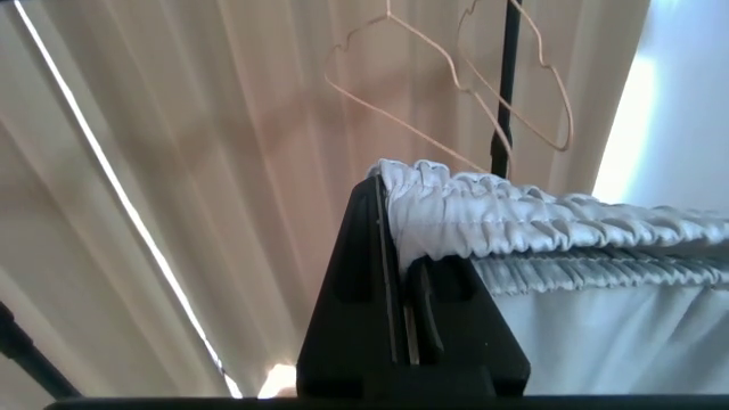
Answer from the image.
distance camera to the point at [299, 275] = 1.02 meters.
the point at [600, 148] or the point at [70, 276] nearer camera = The point at [70, 276].
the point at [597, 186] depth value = 1.31 meters.
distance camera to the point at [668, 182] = 1.12 meters.
